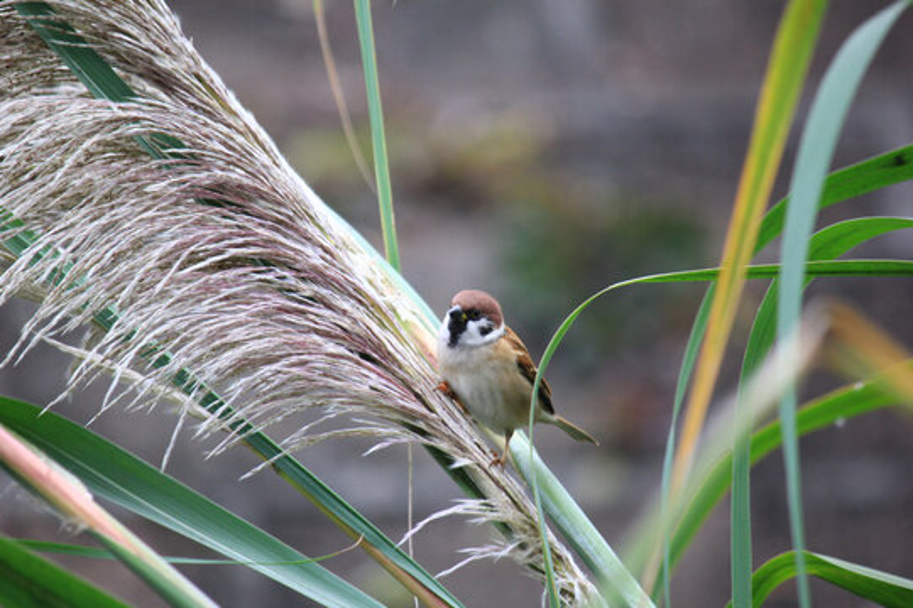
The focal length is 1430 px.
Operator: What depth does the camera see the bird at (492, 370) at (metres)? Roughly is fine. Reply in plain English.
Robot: Around 0.78m.
